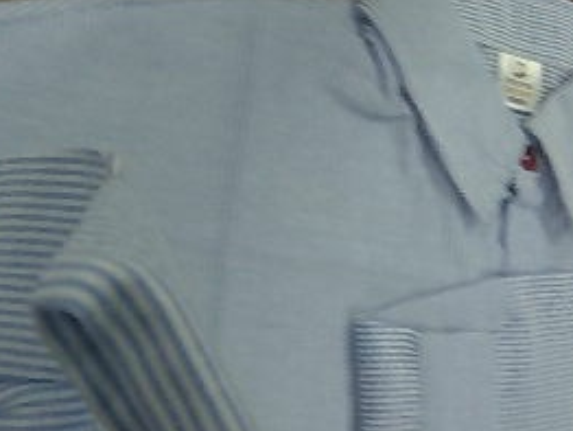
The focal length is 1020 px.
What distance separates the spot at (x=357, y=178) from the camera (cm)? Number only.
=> 39.8
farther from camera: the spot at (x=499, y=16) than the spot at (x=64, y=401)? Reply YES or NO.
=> YES.
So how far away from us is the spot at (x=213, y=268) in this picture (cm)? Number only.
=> 35.8
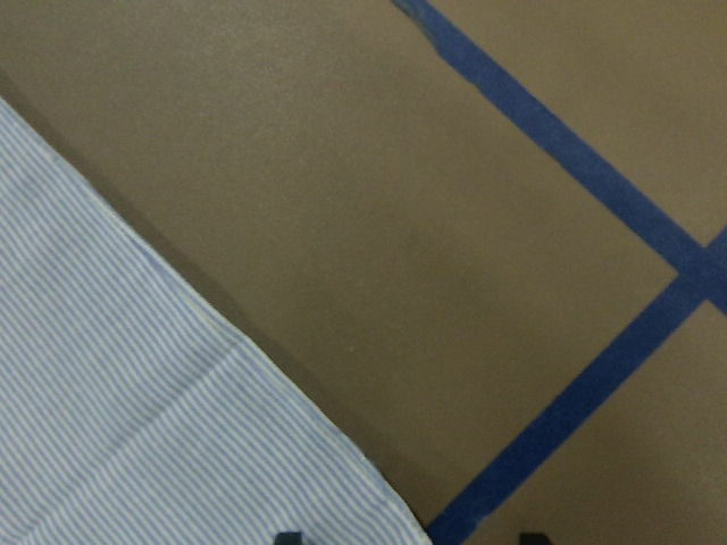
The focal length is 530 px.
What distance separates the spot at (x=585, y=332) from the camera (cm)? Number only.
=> 15.1
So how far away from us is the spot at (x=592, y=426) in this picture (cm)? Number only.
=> 14.9
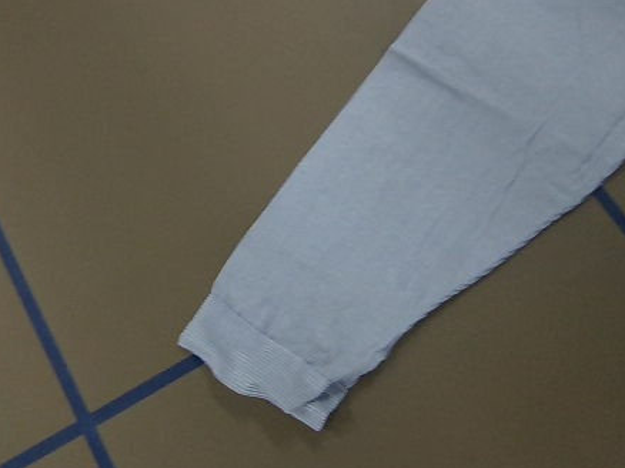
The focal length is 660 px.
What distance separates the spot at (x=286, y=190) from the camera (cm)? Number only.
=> 48.8
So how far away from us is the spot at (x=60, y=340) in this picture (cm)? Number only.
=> 46.5
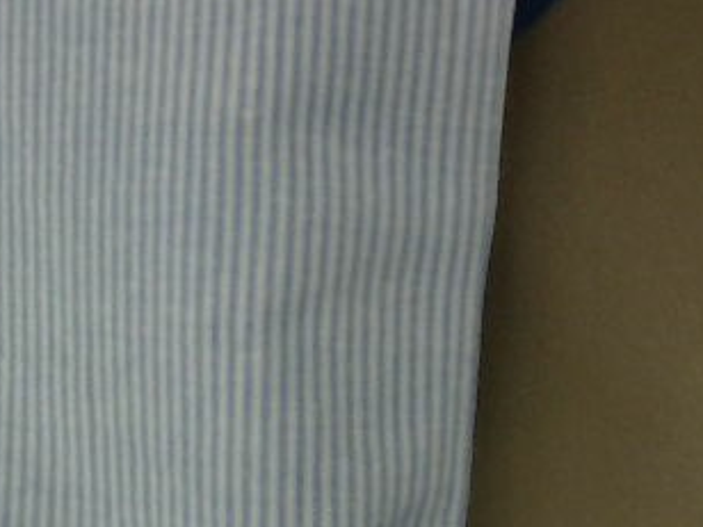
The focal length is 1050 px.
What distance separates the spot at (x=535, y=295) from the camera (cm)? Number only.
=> 20.2
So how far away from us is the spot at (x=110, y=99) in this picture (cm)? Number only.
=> 17.0
